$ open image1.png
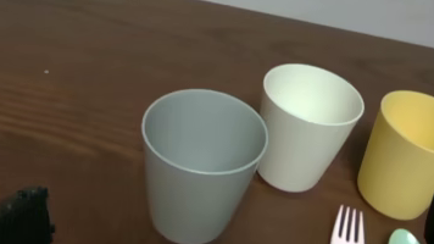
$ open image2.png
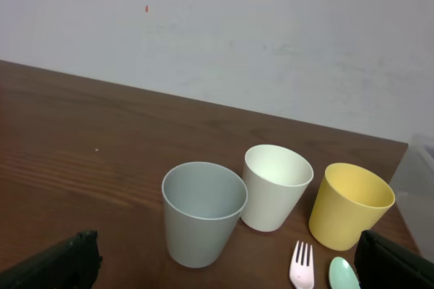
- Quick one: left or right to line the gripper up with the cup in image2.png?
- Right
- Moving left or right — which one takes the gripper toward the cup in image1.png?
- Right
